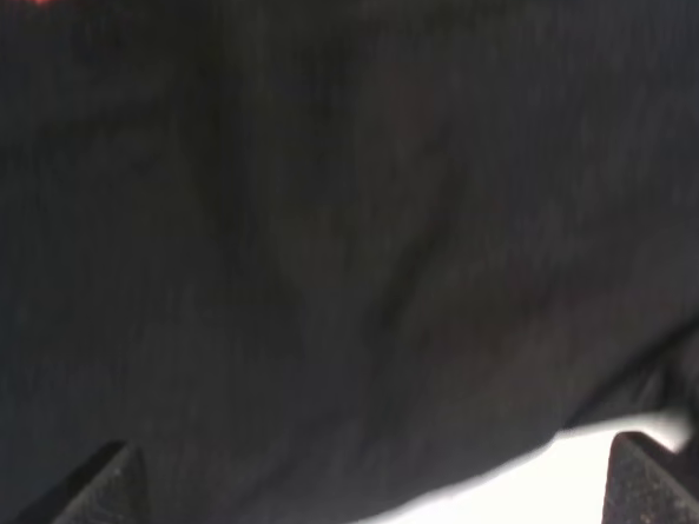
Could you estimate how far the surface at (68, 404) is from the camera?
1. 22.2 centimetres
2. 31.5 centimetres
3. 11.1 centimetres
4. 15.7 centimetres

4. 15.7 centimetres

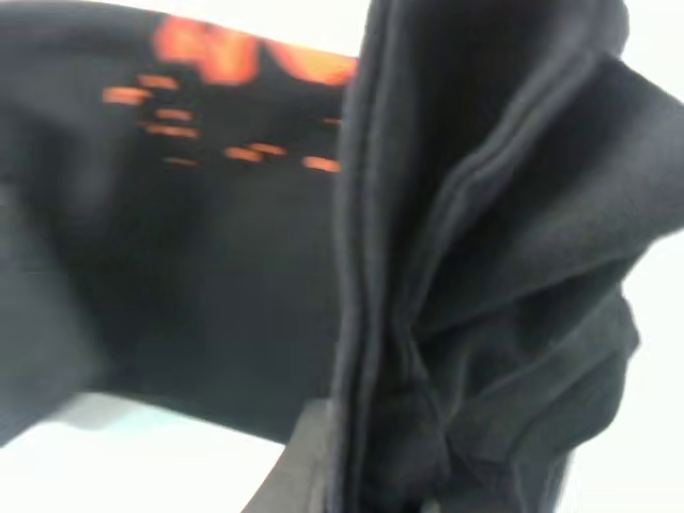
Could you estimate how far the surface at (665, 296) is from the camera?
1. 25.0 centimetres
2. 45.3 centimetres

1. 25.0 centimetres

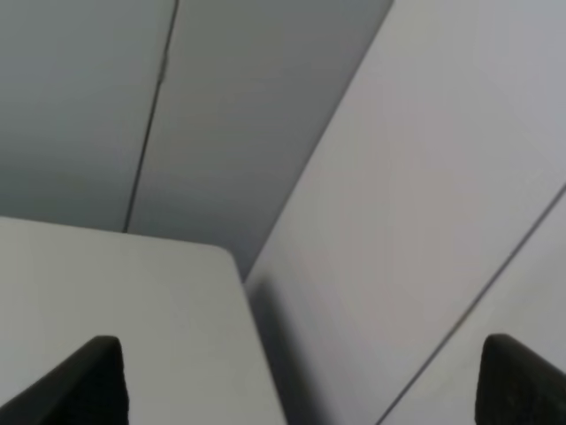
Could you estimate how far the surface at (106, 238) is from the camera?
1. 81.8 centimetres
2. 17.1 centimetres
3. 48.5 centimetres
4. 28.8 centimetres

1. 81.8 centimetres

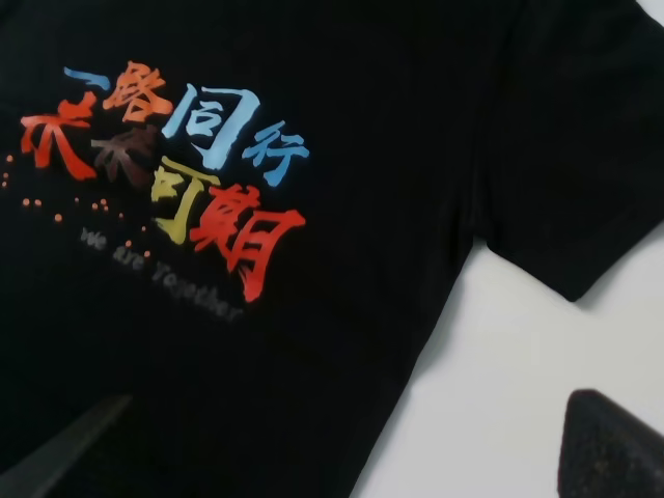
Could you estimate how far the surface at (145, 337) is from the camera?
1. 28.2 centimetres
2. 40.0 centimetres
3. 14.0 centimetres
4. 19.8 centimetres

2. 40.0 centimetres

